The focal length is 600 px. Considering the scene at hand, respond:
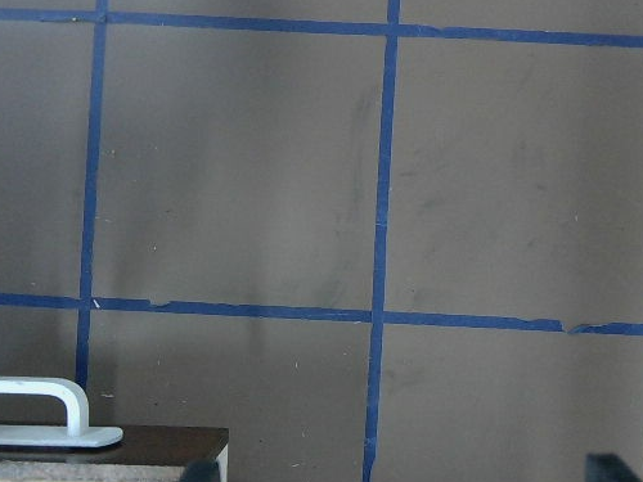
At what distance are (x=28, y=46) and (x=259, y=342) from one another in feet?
1.03

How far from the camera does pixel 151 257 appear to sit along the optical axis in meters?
0.51

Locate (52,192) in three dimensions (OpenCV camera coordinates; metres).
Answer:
(-0.224, -0.041, 0.512)

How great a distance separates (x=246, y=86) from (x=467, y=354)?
28.9 centimetres

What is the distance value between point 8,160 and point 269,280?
24.0 centimetres

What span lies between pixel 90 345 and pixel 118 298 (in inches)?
1.79

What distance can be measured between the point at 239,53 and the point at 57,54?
152 millimetres

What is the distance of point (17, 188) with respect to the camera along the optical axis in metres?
0.51

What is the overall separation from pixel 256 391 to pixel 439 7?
35.5 centimetres

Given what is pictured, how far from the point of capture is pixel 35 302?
0.51 metres

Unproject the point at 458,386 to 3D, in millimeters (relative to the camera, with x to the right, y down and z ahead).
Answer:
(114, 121, 491)

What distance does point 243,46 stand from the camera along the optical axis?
1.656 feet

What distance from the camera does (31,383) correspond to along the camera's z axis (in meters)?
0.39

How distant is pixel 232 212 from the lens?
0.50 meters

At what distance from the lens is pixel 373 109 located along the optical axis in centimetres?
49.8

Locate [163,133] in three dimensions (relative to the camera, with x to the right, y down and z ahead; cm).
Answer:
(-13.1, -9.0, 50.7)

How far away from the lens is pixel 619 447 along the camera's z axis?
48.2cm

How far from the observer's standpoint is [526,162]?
491 mm
